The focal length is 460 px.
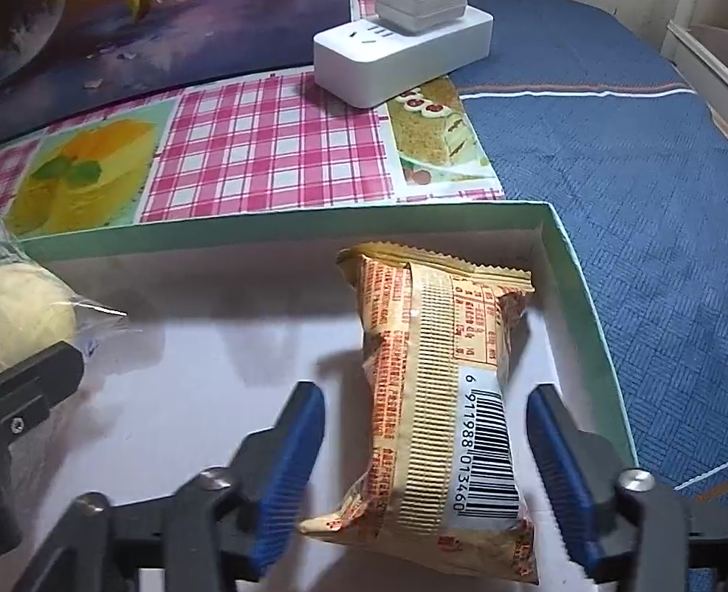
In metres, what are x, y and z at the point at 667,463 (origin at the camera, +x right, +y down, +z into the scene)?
(0.105, 0.062, 0.127)

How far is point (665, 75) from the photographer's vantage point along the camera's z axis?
25.3 cm

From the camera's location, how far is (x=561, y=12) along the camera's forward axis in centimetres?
31.3

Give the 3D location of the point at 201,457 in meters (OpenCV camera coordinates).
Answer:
(-0.057, 0.055, 0.142)

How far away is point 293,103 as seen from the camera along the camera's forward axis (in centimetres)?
24.7

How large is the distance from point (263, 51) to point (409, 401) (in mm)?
252

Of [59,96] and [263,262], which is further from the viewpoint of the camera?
[59,96]

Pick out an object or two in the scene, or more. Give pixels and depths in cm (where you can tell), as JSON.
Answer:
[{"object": "orange snack packet", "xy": [450, 395], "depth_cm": 10.7}, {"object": "white power strip", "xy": [399, 62], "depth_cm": 22.4}, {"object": "cake packet", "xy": [0, 321]}]

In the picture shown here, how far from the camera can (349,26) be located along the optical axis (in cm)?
23.5

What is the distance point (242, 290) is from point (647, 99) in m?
0.273

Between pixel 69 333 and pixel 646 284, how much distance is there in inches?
8.97

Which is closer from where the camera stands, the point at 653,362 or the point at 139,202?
the point at 653,362

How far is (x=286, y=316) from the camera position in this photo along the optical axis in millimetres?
169

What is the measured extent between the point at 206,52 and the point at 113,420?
0.759 feet

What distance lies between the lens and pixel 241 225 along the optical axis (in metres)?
0.161

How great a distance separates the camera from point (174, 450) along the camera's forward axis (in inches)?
5.67

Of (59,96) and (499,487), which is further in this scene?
(59,96)

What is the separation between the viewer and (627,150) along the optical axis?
21.1 centimetres
